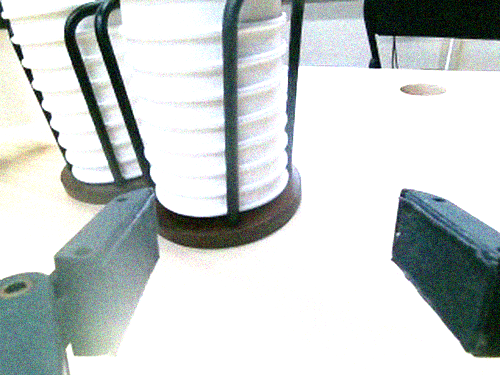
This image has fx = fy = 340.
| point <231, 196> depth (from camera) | 0.184 m |
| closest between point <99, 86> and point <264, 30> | point <264, 30> |
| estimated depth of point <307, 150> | 0.290 m |
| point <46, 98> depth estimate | 0.227 m |
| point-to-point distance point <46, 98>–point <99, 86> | 0.045 m |
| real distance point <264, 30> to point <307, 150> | 0.148 m |
